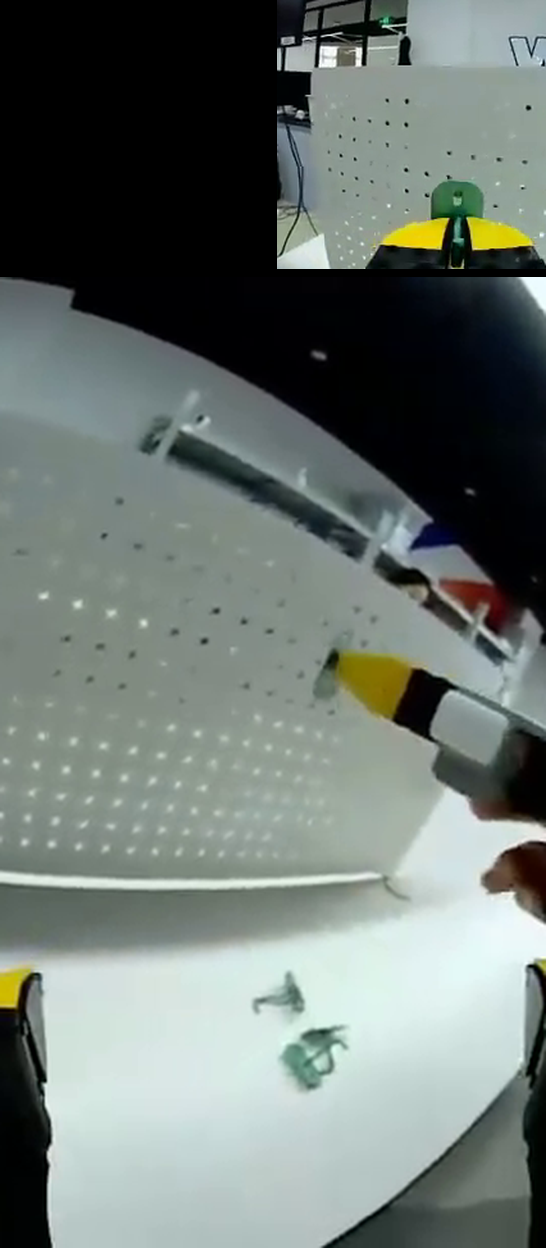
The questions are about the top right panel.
**Question:** Out of the point at (542, 12) and the small green plastic hook at (456, 200), which is closer in?
**Answer:** The small green plastic hook at (456, 200).

**Question:** I want to know how far the point at (345, 27) is from the camera. Answer in cm.
**Answer:** Roughly 399 cm.

**Question:** Pick the nearer of the point at (440, 58) and the point at (472, 249).
**Answer:** The point at (472, 249).

**Question:** Camera distance of the point at (278, 230)? Answer in cm.
**Answer:** Roughly 188 cm.

**Question:** Okay, the point at (350, 206) versus the point at (424, 17): which one's closer to the camera?
**Answer:** The point at (350, 206).

**Question:** Kindly provide the distance between the point at (345, 27) and the small green plastic hook at (456, 200). Answer in cm.
**Answer:** Roughly 436 cm.

